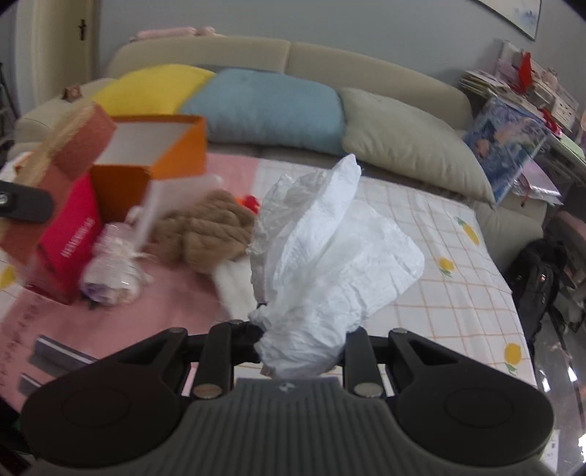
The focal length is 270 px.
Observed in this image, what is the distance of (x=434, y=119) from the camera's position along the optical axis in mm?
736

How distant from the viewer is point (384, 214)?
484mm

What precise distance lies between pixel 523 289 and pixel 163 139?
0.988m

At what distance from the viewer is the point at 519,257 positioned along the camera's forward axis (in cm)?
66.0

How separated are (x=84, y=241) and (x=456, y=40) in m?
1.732

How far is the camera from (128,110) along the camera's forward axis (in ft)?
1.807

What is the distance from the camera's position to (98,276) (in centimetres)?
23.5

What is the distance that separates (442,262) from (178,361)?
0.441 m

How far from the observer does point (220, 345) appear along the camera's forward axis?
7.9 cm

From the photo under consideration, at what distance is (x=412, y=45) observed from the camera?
40.62 inches

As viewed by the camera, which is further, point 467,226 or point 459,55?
point 459,55

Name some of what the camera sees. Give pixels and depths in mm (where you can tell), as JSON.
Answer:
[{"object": "crumpled white cloth", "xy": [326, 256]}, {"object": "white towel", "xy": [234, 289], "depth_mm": 282}, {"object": "clear plastic bag", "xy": [114, 267]}]

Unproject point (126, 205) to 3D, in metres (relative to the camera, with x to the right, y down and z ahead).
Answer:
(-0.206, -0.053, 0.303)

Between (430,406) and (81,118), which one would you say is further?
(81,118)

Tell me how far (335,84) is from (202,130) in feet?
2.913

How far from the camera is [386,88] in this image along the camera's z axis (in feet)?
3.447

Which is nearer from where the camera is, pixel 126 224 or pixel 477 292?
pixel 126 224

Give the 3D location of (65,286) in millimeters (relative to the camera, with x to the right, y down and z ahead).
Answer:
(-261, 46, 240)
